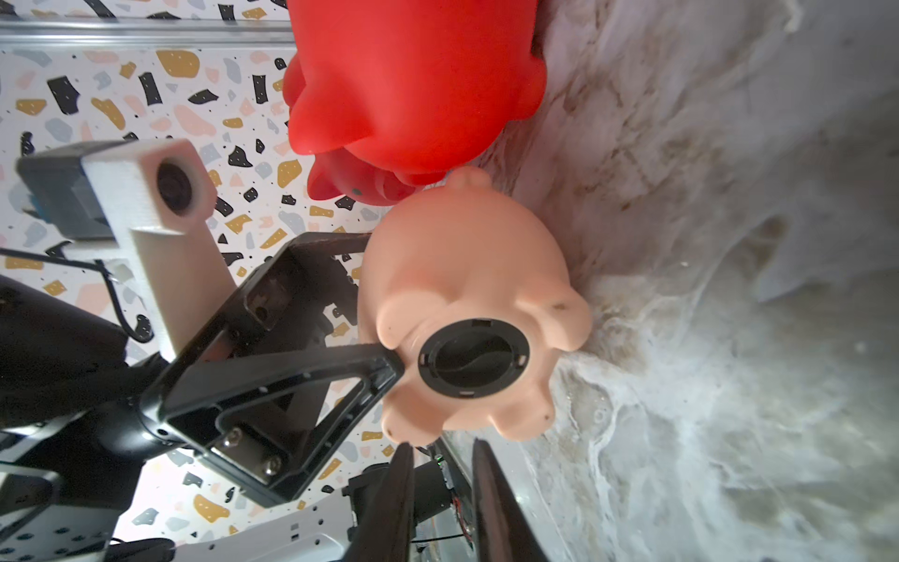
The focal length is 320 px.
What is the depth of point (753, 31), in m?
0.077
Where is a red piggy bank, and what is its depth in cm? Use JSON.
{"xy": [419, 75], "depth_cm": 10.8}
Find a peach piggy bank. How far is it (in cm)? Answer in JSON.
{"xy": [469, 299], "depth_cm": 10.6}
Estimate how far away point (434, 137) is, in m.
0.123
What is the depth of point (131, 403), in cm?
16.9
